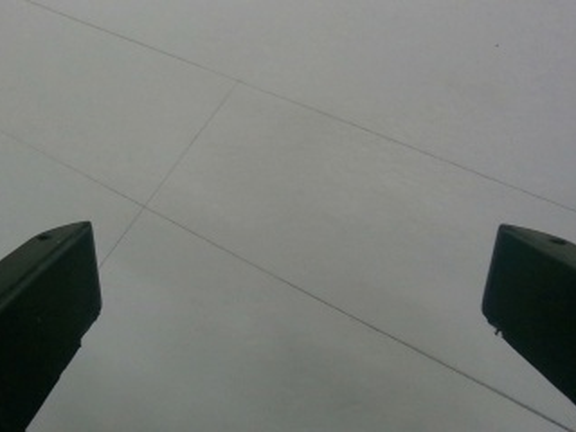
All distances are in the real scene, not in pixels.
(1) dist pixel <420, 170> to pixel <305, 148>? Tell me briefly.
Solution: From pixel <420, 170> to pixel <305, 148> it is 59 mm.
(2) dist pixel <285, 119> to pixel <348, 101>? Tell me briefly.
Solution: From pixel <285, 119> to pixel <348, 101> it is 37 mm.
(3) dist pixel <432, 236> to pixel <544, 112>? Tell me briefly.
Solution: From pixel <432, 236> to pixel <544, 112> it is 100 mm.
